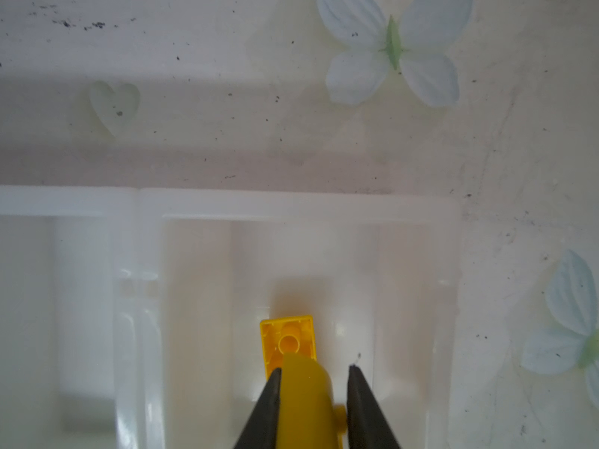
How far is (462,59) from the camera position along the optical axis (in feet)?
0.536

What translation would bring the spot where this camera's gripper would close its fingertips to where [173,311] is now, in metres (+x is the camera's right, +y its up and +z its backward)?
(-0.059, 0.020, -0.014)

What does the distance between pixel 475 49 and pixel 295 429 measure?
0.221 meters

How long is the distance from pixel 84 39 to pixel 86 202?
147 millimetres

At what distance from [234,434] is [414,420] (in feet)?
0.445

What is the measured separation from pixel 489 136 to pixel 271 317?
18.7 cm

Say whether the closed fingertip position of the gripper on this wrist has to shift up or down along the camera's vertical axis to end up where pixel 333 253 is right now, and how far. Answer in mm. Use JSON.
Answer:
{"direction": "up", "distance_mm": 35}

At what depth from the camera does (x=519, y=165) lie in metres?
0.162

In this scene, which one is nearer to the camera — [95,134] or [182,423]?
[182,423]

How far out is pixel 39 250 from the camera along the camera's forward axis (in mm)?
174

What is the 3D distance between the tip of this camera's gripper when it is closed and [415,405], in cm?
4.3

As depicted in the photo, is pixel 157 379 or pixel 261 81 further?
pixel 261 81

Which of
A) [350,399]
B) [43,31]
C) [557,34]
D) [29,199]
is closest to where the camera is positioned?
[350,399]

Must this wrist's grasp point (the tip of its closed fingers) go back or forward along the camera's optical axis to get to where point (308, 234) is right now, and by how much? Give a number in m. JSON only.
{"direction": "forward", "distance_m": 0.077}

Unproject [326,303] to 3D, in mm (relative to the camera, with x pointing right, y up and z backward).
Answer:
(19, -51, -171)

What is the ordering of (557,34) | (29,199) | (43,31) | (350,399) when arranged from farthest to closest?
(43,31)
(557,34)
(29,199)
(350,399)

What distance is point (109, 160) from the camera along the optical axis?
0.596 feet

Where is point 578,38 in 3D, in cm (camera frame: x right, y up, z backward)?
(18.5, 11.5, -15.8)

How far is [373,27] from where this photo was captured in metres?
0.167

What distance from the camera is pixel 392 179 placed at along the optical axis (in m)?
0.168

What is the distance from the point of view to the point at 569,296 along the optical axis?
16.1 centimetres

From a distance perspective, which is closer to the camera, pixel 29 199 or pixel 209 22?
pixel 29 199

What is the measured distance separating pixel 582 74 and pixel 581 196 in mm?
76

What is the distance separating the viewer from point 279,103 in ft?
0.567

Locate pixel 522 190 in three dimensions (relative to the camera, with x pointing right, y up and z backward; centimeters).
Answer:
(15.3, 2.2, -16.2)

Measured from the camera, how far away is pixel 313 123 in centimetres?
17.2

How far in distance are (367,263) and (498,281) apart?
93mm
